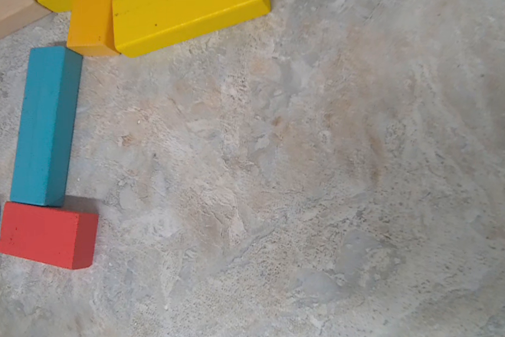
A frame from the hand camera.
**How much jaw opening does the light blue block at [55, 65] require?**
3.3 cm

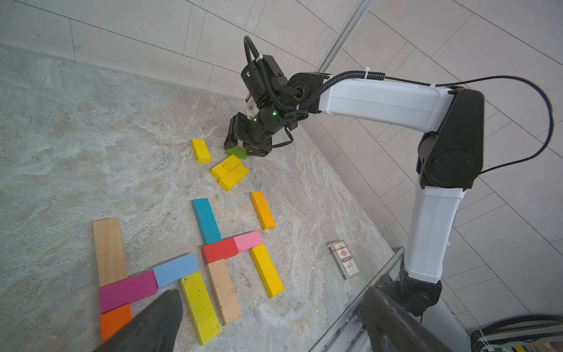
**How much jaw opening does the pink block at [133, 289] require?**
3.0 cm

